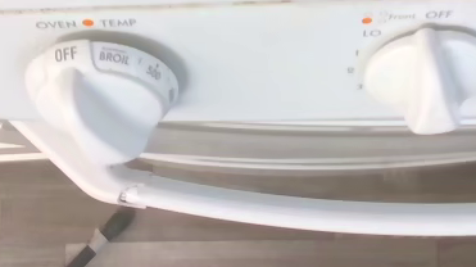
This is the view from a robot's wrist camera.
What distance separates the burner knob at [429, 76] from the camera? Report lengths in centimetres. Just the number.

28.4

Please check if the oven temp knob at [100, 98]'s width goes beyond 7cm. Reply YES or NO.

NO

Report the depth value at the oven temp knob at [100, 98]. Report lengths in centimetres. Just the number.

29.1

